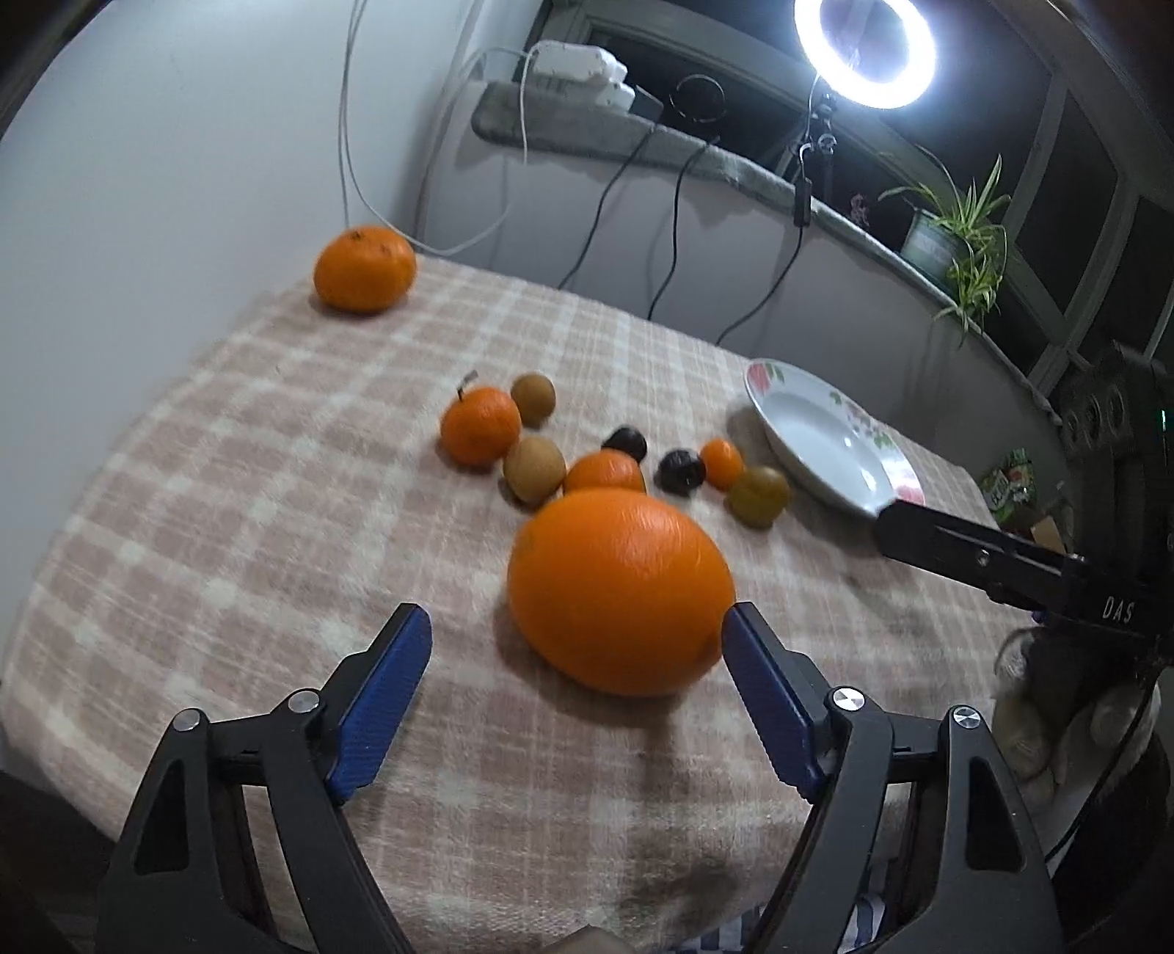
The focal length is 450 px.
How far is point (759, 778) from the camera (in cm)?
13.0
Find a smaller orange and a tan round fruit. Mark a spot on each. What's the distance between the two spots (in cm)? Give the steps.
Smaller orange: pixel (605, 468), depth ≈ 17.5 cm
Tan round fruit: pixel (536, 468), depth ≈ 18.1 cm
Gap across the image ≈ 2.8 cm
Depth gap = 18.1 − 17.5 = 0.6 cm
Distance = √(gap across the image² + depth gap²) = √(2.8² + 0.6²) = 2.9 cm
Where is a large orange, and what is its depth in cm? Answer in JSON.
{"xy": [621, 591], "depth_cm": 11.5}
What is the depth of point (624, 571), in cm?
11.7
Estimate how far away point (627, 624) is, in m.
0.114
